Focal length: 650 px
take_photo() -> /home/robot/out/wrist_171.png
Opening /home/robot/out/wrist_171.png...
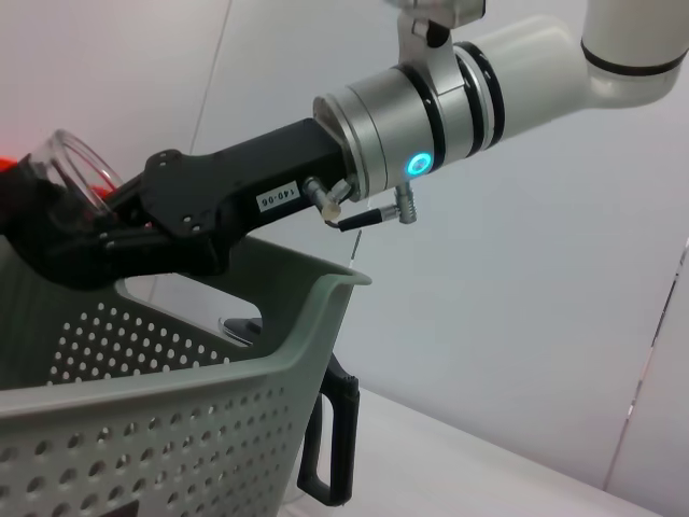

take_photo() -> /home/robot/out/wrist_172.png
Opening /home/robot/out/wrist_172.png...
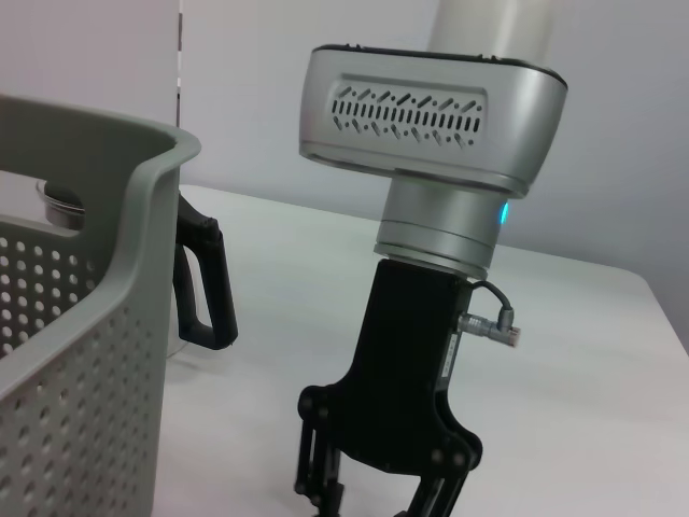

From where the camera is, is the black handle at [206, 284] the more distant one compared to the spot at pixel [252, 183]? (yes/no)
No

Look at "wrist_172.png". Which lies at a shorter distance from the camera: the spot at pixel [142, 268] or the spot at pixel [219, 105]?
spot at pixel [142, 268]

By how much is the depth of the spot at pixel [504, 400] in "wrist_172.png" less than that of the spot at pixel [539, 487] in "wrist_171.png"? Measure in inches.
8.8

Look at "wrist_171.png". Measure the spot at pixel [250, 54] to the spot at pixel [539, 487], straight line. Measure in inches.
25.9

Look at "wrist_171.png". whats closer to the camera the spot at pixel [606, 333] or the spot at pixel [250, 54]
spot at pixel [606, 333]

